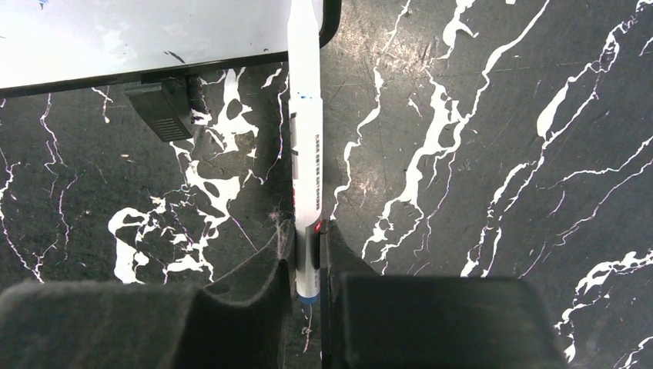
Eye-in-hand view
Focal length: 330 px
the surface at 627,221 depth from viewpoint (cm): 20.3
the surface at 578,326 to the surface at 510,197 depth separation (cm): 4.8
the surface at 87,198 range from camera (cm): 16.6
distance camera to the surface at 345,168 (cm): 17.2
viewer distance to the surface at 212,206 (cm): 17.4
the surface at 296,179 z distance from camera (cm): 11.0
